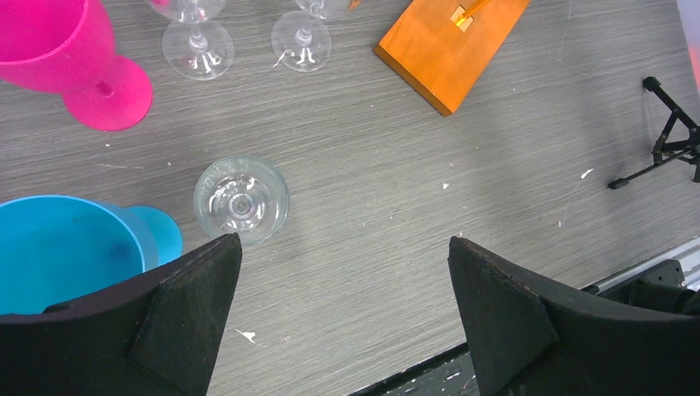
Q: Suppose the image is cut down the middle and the two halves trade places. Would the blue cup at (78,243) then sit in the left-hand half?
A: No
Q: Turn this picture through a full turn: is the blue cup at (78,243) then on the right or left of it?
A: Left
